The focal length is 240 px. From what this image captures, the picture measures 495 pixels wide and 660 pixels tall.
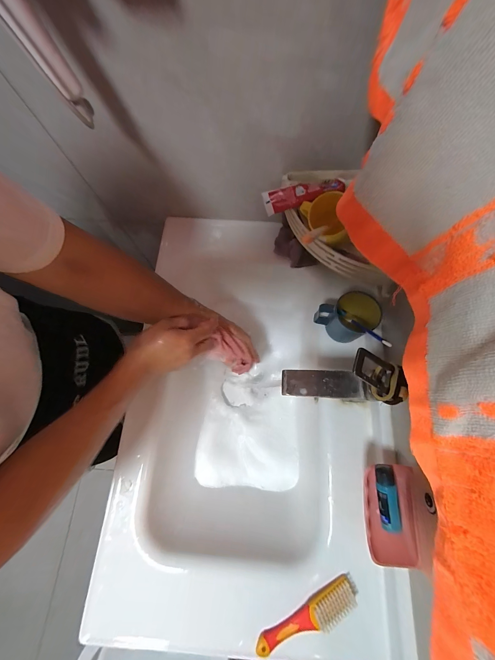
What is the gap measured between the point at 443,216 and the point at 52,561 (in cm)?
207.5

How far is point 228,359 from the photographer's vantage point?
20.11 inches

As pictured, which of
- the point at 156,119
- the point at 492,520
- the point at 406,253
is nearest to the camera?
the point at 492,520

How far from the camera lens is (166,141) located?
0.426m

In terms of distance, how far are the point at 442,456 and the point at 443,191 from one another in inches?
6.45

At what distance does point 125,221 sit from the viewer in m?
0.628

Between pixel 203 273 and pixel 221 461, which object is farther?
pixel 203 273

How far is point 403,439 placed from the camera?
425 mm

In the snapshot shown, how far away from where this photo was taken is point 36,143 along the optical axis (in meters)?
0.457

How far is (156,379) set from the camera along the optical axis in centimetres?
52.0

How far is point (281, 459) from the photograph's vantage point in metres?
0.577

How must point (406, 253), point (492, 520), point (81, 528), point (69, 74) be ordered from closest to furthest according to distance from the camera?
1. point (492, 520)
2. point (406, 253)
3. point (69, 74)
4. point (81, 528)

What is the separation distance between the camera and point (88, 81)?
35.4 cm

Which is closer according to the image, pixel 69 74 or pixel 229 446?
pixel 69 74

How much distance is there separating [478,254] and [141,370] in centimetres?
39.6

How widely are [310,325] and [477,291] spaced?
474 mm

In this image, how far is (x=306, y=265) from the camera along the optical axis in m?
0.569

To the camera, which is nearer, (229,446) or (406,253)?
(406,253)

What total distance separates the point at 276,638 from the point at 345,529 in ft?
0.653

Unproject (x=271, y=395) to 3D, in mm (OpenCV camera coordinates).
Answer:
(64, 167, 621)

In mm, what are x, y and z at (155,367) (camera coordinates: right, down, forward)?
(-144, 59, 385)

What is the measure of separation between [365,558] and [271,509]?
18.6 cm

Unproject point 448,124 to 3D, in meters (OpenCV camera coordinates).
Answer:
(0.107, -0.109, 0.121)
